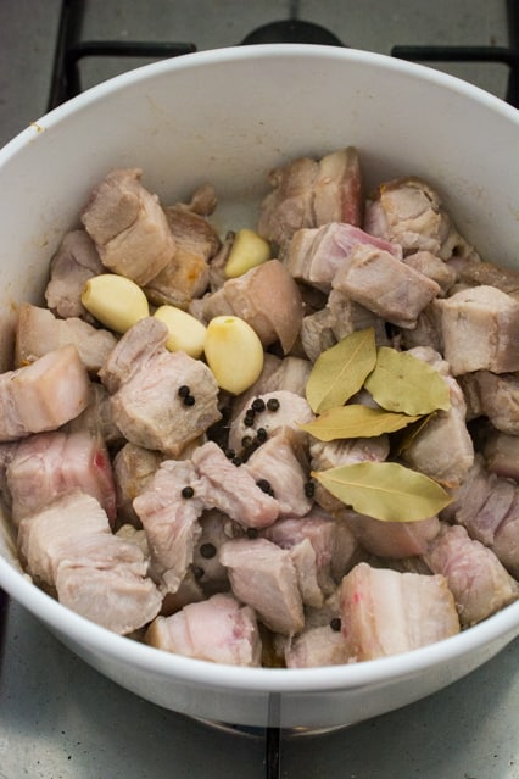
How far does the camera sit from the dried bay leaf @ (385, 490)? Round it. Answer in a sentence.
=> The distance between the camera and the dried bay leaf @ (385, 490) comes out to 58cm.
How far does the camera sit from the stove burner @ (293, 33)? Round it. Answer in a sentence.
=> The distance between the camera and the stove burner @ (293, 33) comes out to 79cm.
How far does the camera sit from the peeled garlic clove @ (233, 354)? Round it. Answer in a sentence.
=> The distance between the camera and the peeled garlic clove @ (233, 354) comes out to 63cm.
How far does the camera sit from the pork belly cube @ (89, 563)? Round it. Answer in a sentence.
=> The distance between the camera and the pork belly cube @ (89, 563) comes out to 57cm.
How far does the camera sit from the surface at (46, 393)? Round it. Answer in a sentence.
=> The distance between the camera and the surface at (46, 393) comes out to 60cm.
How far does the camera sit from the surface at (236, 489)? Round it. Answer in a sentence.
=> The distance between the camera and the surface at (236, 489) comes out to 58cm.
